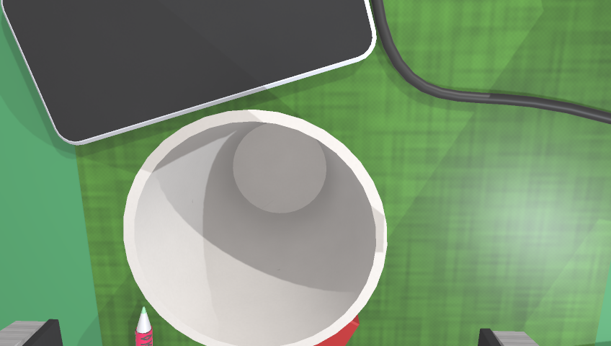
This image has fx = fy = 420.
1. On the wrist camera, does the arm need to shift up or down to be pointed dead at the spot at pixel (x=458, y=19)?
Up.
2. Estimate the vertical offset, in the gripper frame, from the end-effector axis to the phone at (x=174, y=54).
Up 6.1 centimetres.
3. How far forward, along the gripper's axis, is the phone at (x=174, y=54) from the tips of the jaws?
11.0 centimetres.
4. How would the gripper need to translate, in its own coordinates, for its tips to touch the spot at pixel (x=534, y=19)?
Right 10.6 centimetres; up 7.6 centimetres; forward 11.9 centimetres.
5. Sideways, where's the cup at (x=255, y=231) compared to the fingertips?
Left 1.6 centimetres.
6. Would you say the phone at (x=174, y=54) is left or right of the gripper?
Left.
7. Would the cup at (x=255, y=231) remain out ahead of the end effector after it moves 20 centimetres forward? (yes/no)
No.
